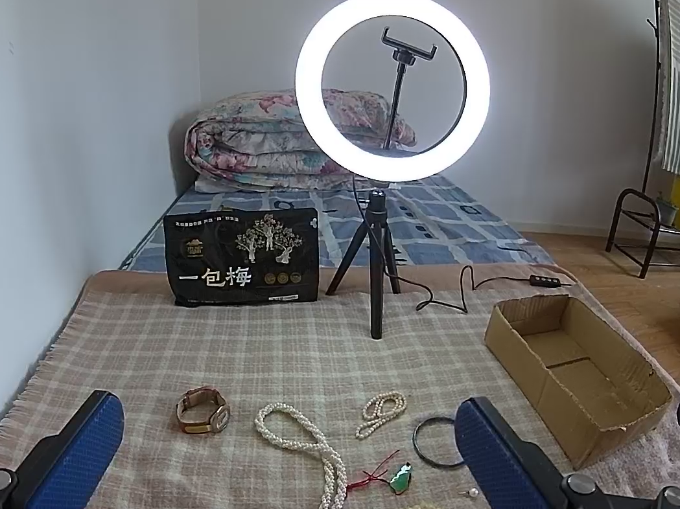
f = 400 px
1. Which object, the black snack bag @ (x=242, y=258) or the wristwatch @ (x=203, y=417), has the smaller real-world dimensions?
wristwatch
2. What depth direction, closer to the camera or farther from it, takes the wristwatch @ (x=203, y=417) to the black snack bag @ (x=242, y=258)?
farther
3. Given that the black snack bag @ (x=242, y=258) won't move, must the tripod @ (x=378, y=237) go left or right to reach it?
left
4. Compared to the wristwatch @ (x=203, y=417), does the tripod @ (x=378, y=237) lie to the left or the right in this wrist-camera image?
right
5. For reaching the tripod @ (x=378, y=237), does the wristwatch @ (x=203, y=417) go up or down in the picture?
up
